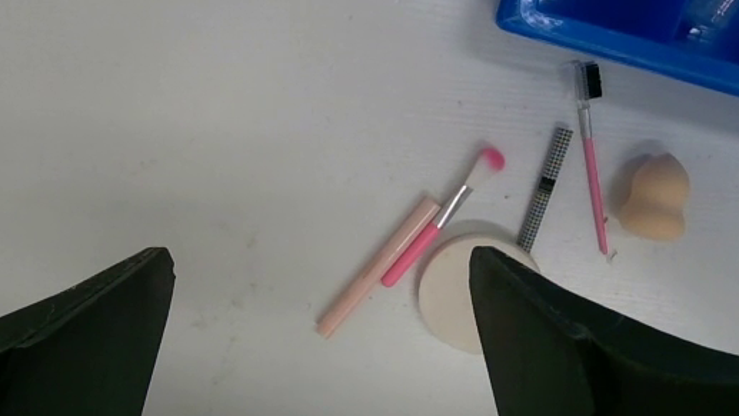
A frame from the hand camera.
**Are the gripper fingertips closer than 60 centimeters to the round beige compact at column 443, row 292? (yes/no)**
Yes.

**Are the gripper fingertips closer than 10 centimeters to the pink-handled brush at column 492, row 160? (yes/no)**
No.

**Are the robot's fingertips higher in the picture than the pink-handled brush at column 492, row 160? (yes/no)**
No.

